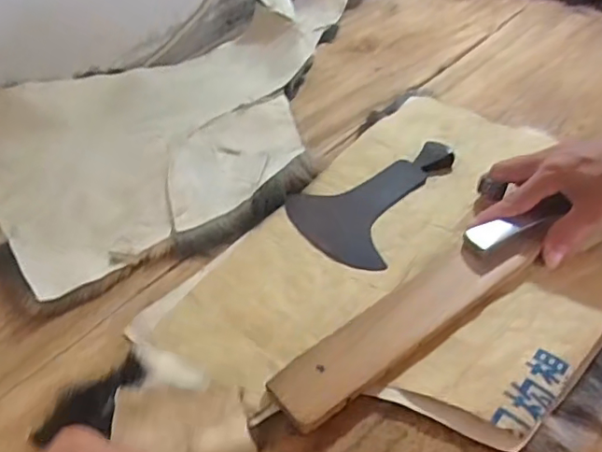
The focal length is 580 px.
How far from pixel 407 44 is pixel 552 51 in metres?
0.168

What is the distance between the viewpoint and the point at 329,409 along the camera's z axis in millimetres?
368

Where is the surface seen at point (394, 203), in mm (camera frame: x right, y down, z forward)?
(82, -20, 520)

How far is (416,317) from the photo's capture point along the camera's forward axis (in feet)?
1.353

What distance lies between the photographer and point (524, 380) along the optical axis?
1.243 feet

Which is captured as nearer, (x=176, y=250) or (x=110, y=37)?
(x=176, y=250)

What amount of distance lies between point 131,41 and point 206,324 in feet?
1.376

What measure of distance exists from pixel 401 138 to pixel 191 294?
0.848 feet

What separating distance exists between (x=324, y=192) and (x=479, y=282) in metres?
0.165

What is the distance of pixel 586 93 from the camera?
0.635 metres

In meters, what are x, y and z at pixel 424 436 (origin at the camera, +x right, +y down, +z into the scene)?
(0.079, 0.136, 0.373)

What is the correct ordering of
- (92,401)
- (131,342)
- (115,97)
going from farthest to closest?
(115,97), (131,342), (92,401)

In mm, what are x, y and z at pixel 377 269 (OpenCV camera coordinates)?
(61, 35, 467)

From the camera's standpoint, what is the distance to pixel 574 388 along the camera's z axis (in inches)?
14.98

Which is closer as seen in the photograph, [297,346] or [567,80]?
[297,346]

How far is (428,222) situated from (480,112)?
17.6 cm

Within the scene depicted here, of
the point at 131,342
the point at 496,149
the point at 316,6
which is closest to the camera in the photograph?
the point at 131,342

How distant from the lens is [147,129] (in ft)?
2.048

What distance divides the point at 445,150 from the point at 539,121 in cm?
12.3

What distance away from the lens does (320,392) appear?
14.84 inches

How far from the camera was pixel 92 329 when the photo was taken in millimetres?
456

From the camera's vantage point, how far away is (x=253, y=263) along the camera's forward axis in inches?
18.91

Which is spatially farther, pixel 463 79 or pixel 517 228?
pixel 463 79
